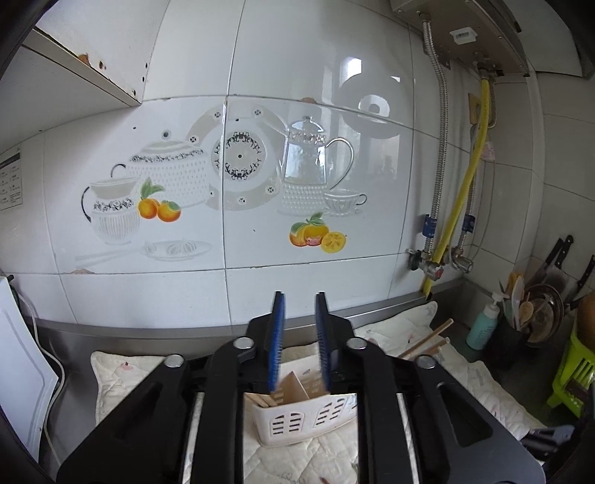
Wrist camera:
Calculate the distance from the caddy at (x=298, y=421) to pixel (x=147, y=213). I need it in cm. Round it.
34 centimetres.
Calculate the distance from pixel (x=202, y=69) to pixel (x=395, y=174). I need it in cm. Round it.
36 centimetres.
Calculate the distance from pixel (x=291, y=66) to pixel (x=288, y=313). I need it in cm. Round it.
41 centimetres.
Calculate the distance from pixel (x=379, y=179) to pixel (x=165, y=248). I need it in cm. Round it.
36 centimetres.
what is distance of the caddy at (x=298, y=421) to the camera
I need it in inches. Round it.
9 inches.
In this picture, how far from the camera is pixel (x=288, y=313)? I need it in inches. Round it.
16 inches.
